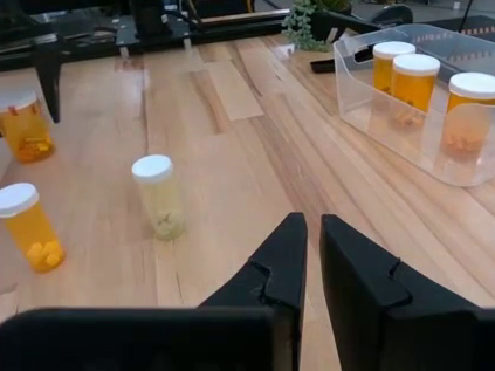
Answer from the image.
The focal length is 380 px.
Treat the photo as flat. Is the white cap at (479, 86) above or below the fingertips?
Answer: above
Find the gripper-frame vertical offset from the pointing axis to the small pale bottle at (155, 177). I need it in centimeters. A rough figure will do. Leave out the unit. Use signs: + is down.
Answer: 5
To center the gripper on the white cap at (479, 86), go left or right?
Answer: right
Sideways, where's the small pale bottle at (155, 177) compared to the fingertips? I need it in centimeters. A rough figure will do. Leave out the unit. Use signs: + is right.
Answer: -10
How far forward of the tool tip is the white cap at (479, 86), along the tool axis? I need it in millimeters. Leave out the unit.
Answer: 239
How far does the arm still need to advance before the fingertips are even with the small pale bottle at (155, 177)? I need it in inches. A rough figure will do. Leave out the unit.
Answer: 6
